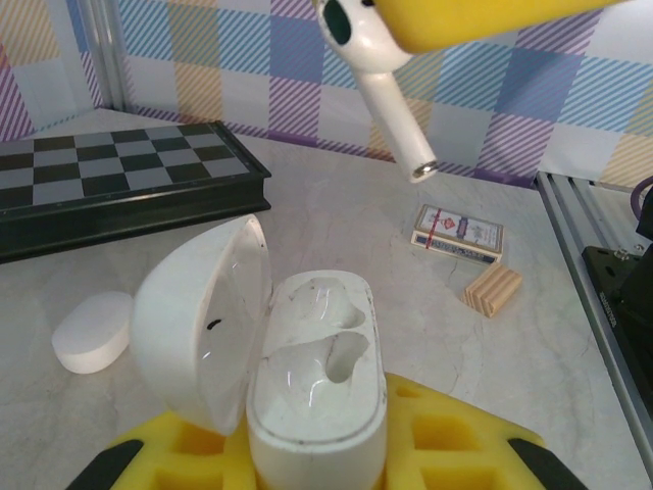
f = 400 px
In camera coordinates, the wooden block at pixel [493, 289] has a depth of 35 cm.
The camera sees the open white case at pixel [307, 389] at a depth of 6 cm.
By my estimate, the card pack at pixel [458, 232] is 41 cm from the camera.
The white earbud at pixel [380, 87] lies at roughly 6 cm from the camera.
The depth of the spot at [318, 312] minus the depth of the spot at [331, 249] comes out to -33 cm.
